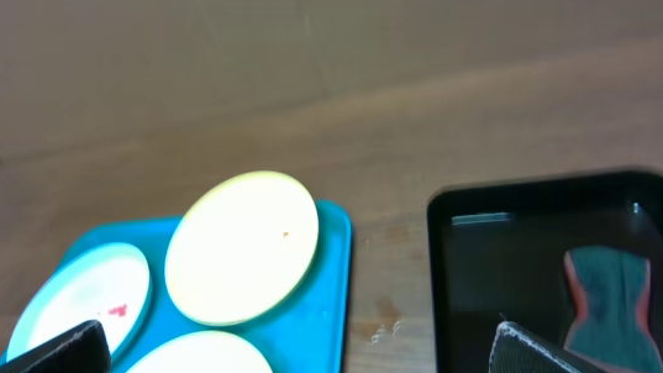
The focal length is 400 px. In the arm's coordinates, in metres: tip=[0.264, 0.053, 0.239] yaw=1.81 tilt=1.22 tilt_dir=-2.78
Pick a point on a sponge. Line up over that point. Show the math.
Sponge: at (610, 339)
Where the gripper would land: below the image
Error right in the image ≈ 0.142 m
Error up in the image ≈ 0.073 m
Image right, in the arm's axes = (cos(yaw), sin(yaw)) = (cos(1.81), sin(1.81)) = (-0.237, 0.972)
Image up, in the arm's axes = (-sin(yaw), cos(yaw)) = (-0.972, -0.237)
Move = error right × image right + error up × image up = 0.142 × (-0.237, 0.972) + 0.073 × (-0.972, -0.237) = (-0.105, 0.121) m
New position = tip + move = (0.264, 0.053) + (-0.105, 0.121) = (0.159, 0.174) m
Length of the move = √((-0.105)² + 0.121²) = 0.160 m
Lined up to begin with (within 0.02 m)? 0.160 ≥ 0.02, so no
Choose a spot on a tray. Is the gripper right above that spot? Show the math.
Tray: at (505, 229)
Where the gripper would land: below the image
Error right in the image ≈ 0.117 m
Error up in the image ≈ 0.195 m
Image right, in the arm's axes = (cos(yaw), sin(yaw)) = (cos(1.81), sin(1.81)) = (-0.237, 0.972)
Image up, in the arm's axes = (-sin(yaw), cos(yaw)) = (-0.972, -0.237)
Move = error right × image right + error up × image up = 0.117 × (-0.237, 0.972) + 0.195 × (-0.972, -0.237) = (-0.217, 0.068) m
New position = tip + move = (0.264, 0.053) + (-0.217, 0.068) = (0.047, 0.121) m
Length of the move = √((-0.217)² + 0.068²) = 0.227 m
Lined up (within 0.02 m)? 0.227 ≥ 0.02, so no
